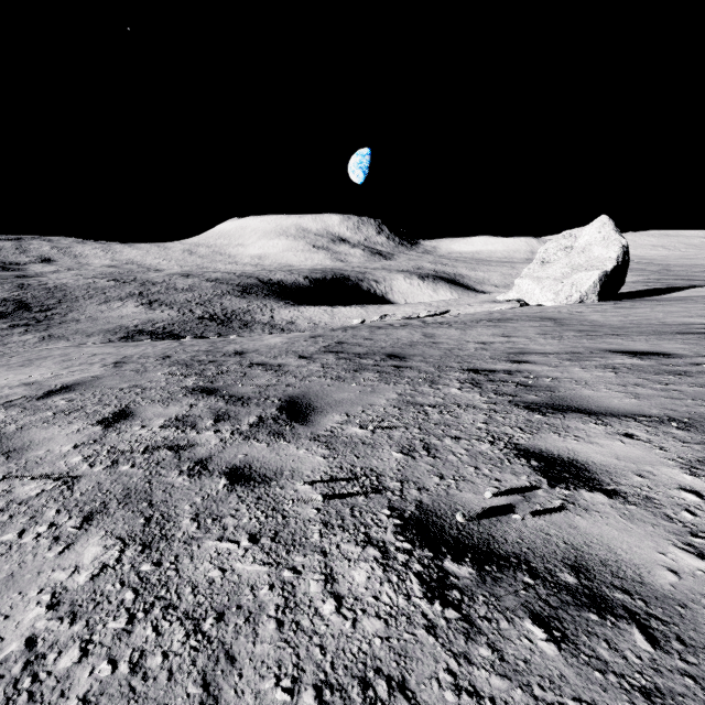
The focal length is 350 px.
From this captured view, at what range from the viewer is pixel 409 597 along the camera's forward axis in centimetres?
133

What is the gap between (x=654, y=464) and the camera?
2146 millimetres

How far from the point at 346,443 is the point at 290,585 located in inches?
54.6

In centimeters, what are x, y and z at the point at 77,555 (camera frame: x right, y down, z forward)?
(-129, 95, 166)

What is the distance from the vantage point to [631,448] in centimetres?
235

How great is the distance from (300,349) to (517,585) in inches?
322

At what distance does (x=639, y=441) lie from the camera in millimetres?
2434

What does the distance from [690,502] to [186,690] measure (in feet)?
7.67

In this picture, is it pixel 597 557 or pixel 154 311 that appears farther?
pixel 154 311

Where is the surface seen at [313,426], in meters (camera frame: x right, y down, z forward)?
(-0.35, 0.67, 3.17)

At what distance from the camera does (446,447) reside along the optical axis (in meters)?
2.60

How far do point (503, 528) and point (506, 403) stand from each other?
6.48 feet

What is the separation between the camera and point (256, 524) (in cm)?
181

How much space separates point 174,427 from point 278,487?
1723 millimetres

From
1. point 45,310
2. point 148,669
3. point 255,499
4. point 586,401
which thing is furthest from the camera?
point 45,310

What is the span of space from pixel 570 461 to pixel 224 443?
255cm

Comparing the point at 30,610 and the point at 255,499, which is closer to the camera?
the point at 30,610

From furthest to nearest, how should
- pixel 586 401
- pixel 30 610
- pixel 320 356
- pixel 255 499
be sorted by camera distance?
pixel 320 356
pixel 586 401
pixel 255 499
pixel 30 610

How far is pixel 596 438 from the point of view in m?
2.53

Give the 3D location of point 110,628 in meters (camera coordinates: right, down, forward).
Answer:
(-0.87, 0.99, 1.26)

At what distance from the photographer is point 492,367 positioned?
5637 mm

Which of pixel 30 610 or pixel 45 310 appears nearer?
pixel 30 610

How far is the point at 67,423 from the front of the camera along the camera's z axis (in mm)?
3689
